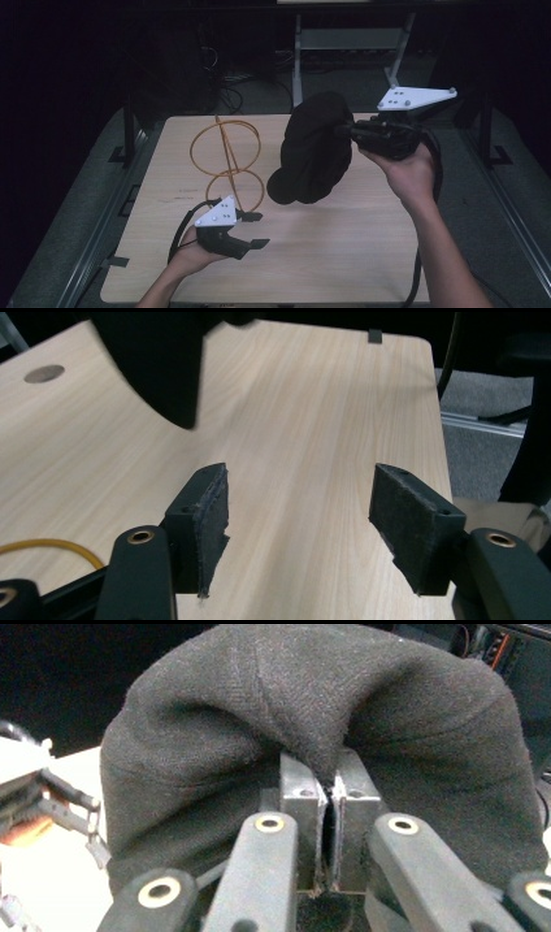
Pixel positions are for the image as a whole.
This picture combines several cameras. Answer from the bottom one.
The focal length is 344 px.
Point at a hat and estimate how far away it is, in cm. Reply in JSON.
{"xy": [301, 687], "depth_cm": 8.6}
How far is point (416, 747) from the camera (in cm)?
9.9
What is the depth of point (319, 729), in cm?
8.4
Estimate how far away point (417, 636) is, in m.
1.383
